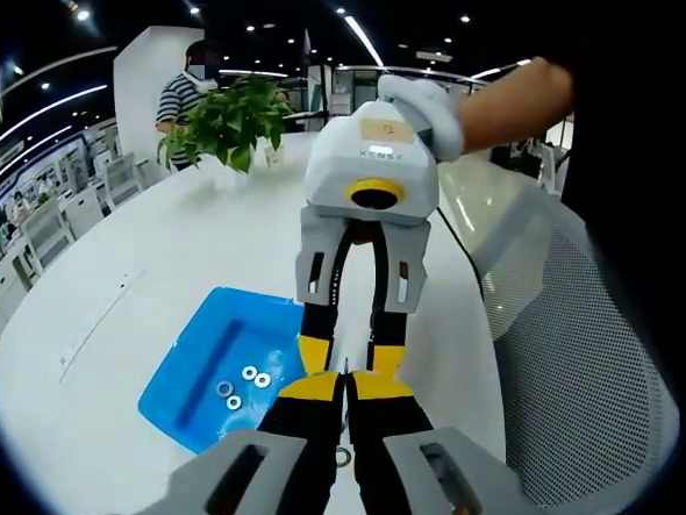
What's the distance from my viewpoint to the potted plant at <228, 123>? [cm] Format: JSON
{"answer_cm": 47.8}

What's the distance from my viewpoint to pixel <163, 300>? [cm] Format: JSON
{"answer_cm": 29.8}

What's the distance from my viewpoint to the blue tray at <193, 371>? [cm] Format: JSON
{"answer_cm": 19.9}

What's the distance from my viewpoint to pixel <273, 144>? [cm] Format: JSON
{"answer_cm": 64.1}

What's the distance from my viewpoint to pixel <452, 181>? [cm] Format: JSON
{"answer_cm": 319.3}

